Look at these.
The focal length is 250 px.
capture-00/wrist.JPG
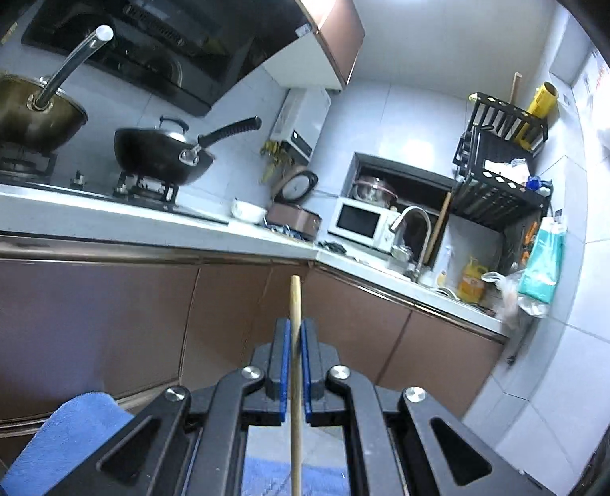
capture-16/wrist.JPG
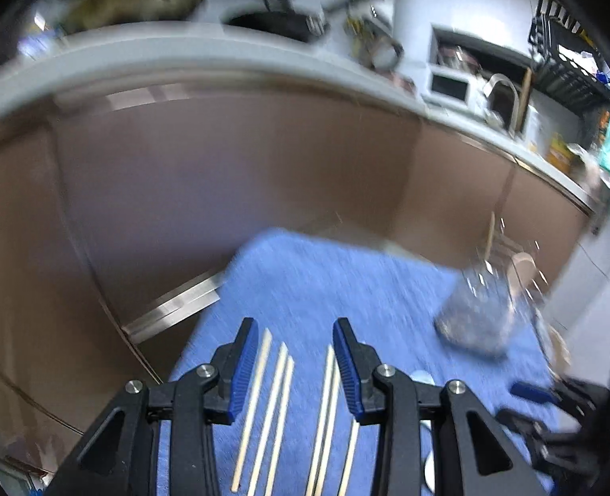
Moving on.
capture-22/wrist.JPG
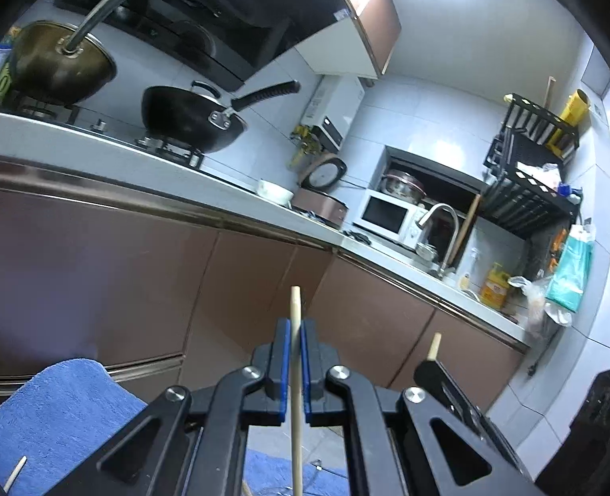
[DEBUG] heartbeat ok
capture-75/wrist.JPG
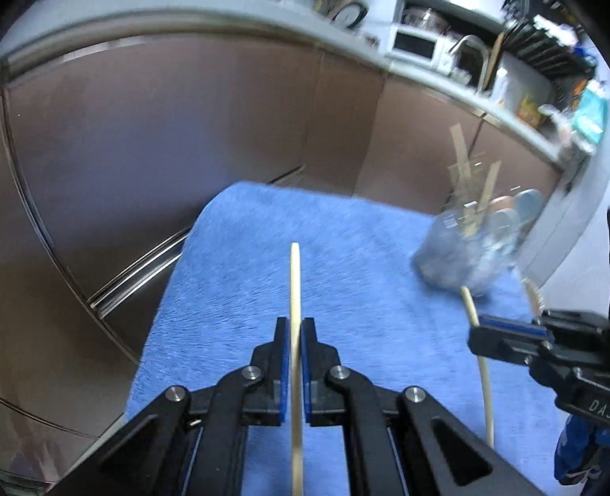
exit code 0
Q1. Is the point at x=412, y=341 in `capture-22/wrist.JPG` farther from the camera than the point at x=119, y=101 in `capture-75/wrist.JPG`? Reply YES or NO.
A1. YES.

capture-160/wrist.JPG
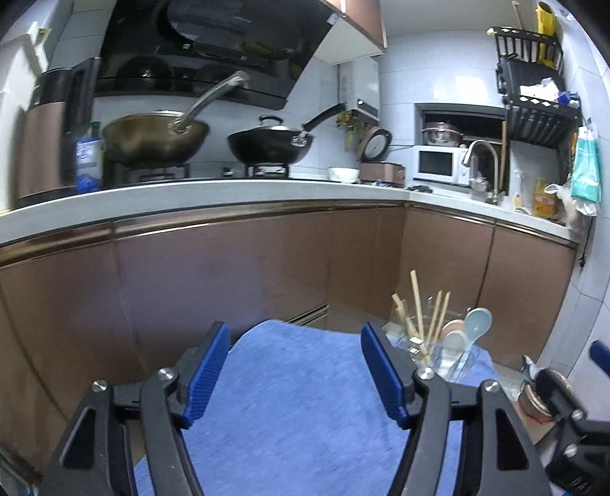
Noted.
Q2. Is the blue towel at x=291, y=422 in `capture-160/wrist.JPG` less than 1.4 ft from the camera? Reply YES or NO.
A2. YES.

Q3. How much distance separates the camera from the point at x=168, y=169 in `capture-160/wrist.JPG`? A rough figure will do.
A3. About 2 ft.

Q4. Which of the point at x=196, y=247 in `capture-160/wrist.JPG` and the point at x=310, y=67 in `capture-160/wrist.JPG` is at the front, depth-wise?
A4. The point at x=196, y=247 in `capture-160/wrist.JPG`.

